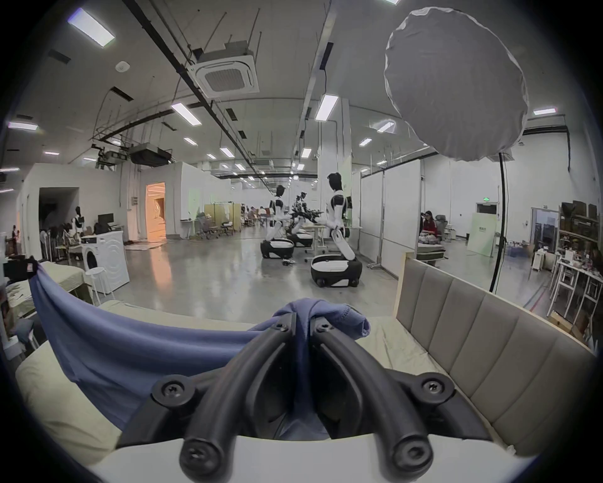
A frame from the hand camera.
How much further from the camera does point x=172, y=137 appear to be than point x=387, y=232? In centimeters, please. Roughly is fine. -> 330
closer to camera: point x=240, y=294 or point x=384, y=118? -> point x=240, y=294
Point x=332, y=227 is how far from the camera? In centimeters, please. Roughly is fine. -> 223
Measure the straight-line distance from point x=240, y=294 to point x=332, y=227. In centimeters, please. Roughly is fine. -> 148
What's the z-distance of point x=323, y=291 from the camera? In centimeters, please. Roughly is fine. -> 229
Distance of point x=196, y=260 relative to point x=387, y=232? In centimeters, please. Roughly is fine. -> 401
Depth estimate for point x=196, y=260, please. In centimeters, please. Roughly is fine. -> 363
